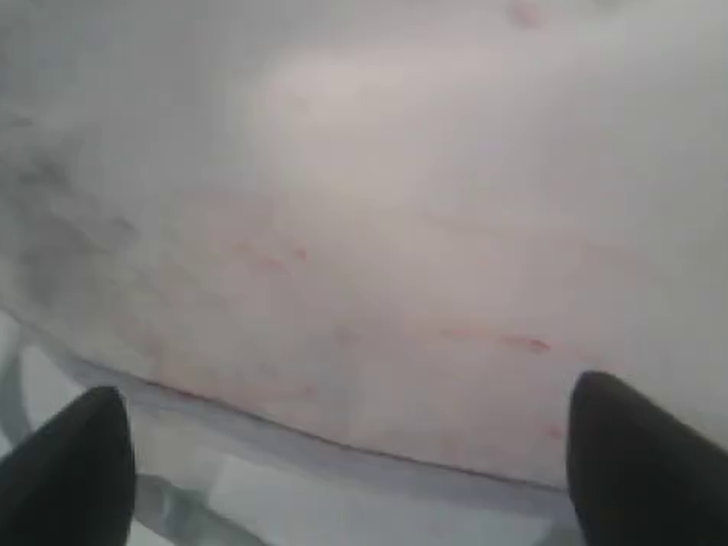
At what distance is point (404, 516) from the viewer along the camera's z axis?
12.24 inches

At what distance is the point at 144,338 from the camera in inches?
11.99

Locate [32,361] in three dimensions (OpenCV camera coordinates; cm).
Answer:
(-14.5, 3.9, 32.8)

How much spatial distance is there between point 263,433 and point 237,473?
2.1 cm

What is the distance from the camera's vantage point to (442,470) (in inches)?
12.27

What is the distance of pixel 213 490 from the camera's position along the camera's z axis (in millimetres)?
316

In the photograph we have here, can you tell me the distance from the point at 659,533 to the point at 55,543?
2.83 inches

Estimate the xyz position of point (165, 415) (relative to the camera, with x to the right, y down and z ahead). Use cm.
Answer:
(-8.3, 6.0, 31.4)

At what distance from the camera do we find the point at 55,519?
9.1cm

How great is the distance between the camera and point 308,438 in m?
0.32

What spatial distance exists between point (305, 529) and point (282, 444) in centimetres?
3.6

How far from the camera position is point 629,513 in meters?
0.10

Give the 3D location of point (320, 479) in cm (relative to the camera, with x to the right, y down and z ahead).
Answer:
(-1.8, 8.5, 31.4)

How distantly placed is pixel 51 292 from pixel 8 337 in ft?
0.13

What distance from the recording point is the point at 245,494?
315 millimetres

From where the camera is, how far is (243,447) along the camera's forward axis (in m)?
0.32

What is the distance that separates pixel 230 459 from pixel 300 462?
3.0 centimetres

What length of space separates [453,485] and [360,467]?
0.126ft
